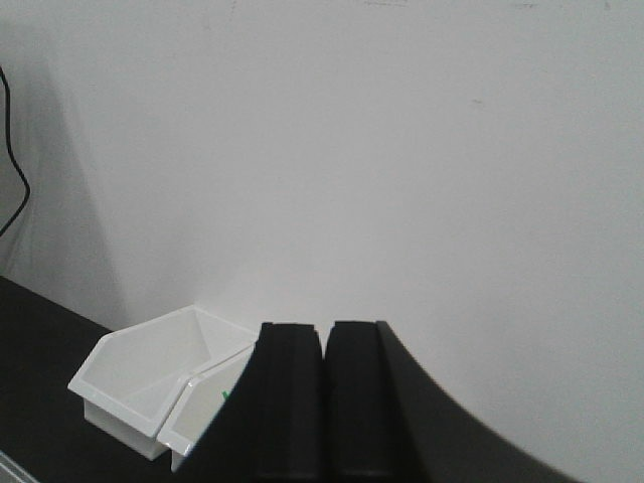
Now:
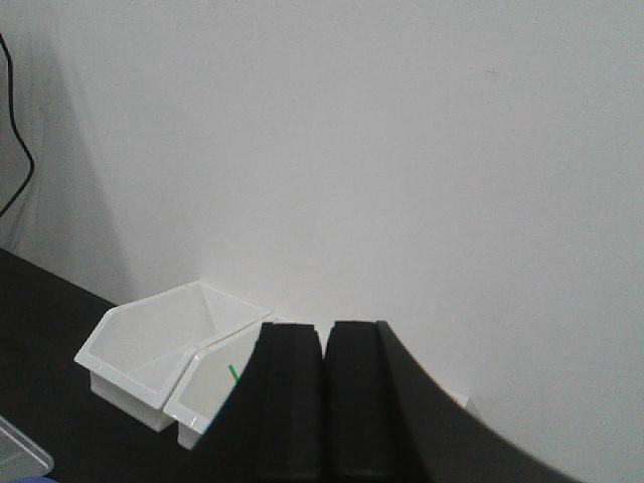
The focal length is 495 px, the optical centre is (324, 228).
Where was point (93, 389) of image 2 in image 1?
[86, 417]
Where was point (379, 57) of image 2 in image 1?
[370, 87]
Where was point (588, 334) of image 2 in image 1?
[578, 358]
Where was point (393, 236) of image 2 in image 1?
[386, 261]
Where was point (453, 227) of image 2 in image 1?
[444, 252]
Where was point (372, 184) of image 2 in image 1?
[365, 210]
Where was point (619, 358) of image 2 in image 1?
[609, 382]
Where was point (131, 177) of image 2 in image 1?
[126, 203]
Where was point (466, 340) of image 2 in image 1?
[459, 364]
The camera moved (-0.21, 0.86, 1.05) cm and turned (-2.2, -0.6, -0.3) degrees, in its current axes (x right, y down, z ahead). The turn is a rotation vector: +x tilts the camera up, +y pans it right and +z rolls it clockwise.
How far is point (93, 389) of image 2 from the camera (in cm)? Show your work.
Same point in image 1: (86, 417)
Lens distortion: small
Corrected for the turn = (86, 417) rotated by (2.2, 0.6, 0.3) degrees = (95, 393)
Shift in y = 393 − 389 = 4 px, too small to triangulate
Depth by eye ≈ 70.4 cm
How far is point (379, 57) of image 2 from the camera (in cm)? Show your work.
Same point in image 1: (370, 87)
Lens distortion: small
Corrected for the turn = (370, 87) rotated by (2.2, 0.6, 0.3) degrees = (377, 66)
Shift in y = 66 − 57 = 9 px, too small to triangulate
Depth by eye ≈ 67.8 cm
